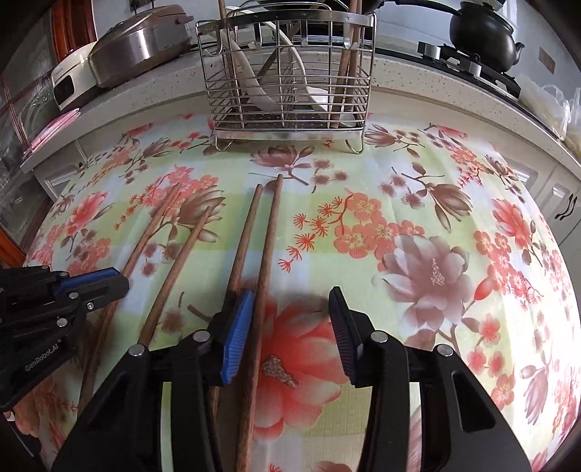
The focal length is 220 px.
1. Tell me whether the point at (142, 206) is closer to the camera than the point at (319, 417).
nope
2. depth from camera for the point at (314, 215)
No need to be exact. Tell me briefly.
Close to 17 centimeters.
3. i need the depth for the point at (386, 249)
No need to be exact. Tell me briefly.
15 centimeters.
